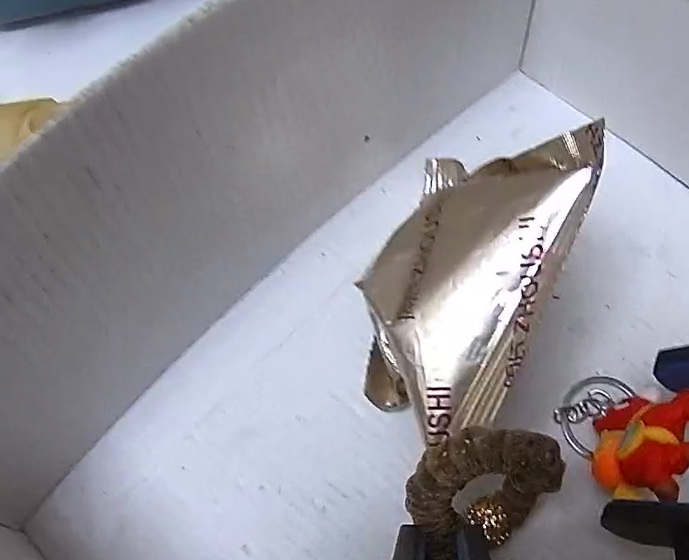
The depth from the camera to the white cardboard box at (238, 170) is 19.0 centimeters.
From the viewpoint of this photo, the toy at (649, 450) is 15.2 centimeters away.
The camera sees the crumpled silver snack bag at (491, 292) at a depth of 16.7 centimeters.
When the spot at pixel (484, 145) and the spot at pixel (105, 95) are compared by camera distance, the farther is the spot at pixel (484, 145).
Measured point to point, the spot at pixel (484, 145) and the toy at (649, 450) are 14.7 centimeters apart.
